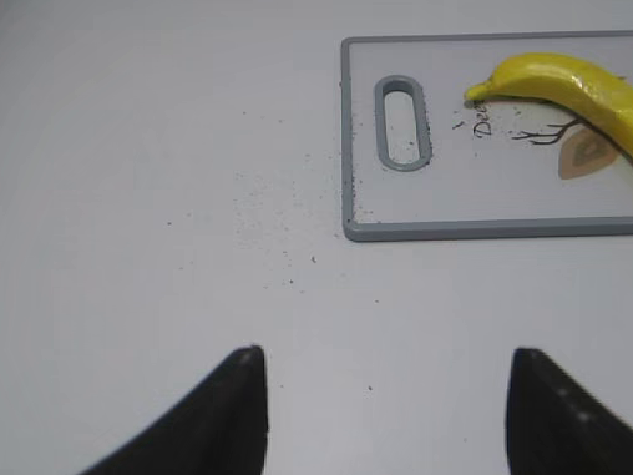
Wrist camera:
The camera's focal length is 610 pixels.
Looking at this frame, should the TCP go left to align with the cutting board at (x=535, y=228)? (yes/no)
no
If the end effector travels 5 in straight along where it's pointed, does it stop short of the cutting board at (x=535, y=228)? (yes/no)
yes
